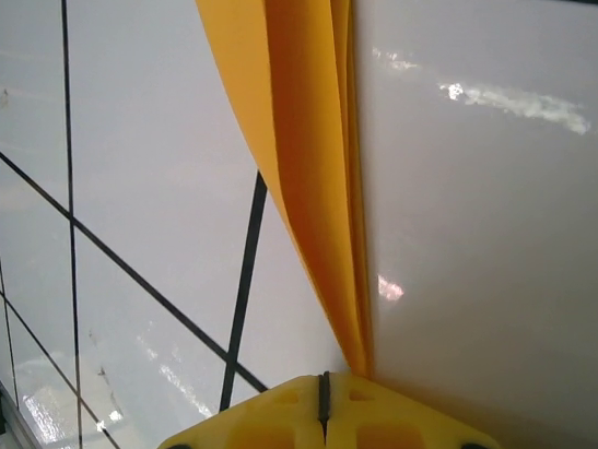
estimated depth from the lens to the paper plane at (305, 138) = 0.081 meters
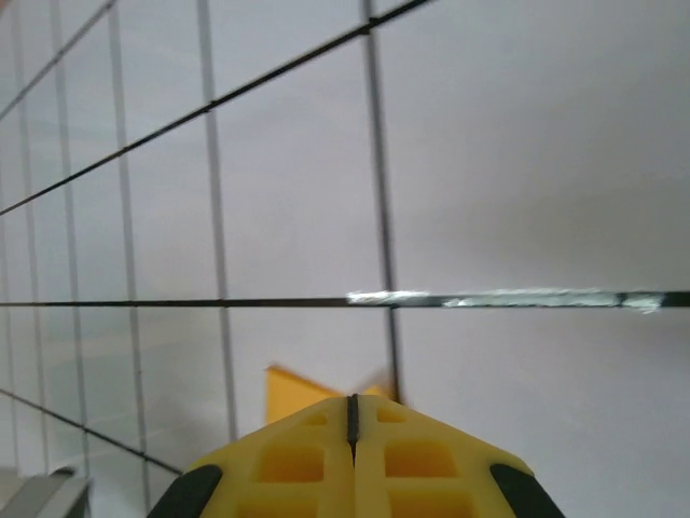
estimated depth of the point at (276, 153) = 0.186 meters
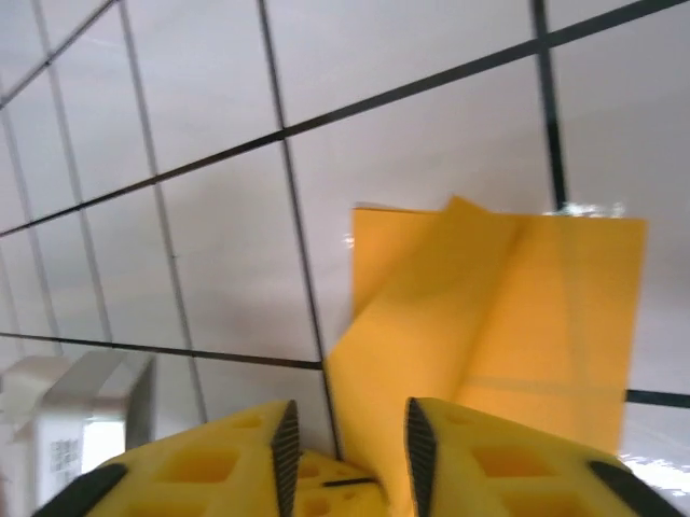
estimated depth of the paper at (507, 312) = 0.134 meters
